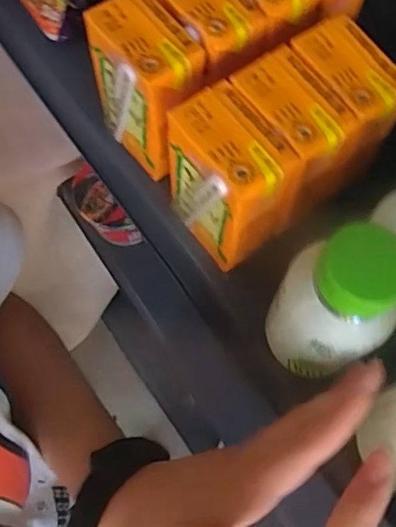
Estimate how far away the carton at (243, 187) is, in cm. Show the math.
Edge pixels: (174, 107), (277, 233)
Real size: about 9.7 cm
Size in the image = sqrt((277 - 174)^2 + (233 - 107)^2) = 163 px
Focal length: about 540 px
Distance = focal length * real size / size in the image = 540 * 9.7 / 163 = 32.1 cm
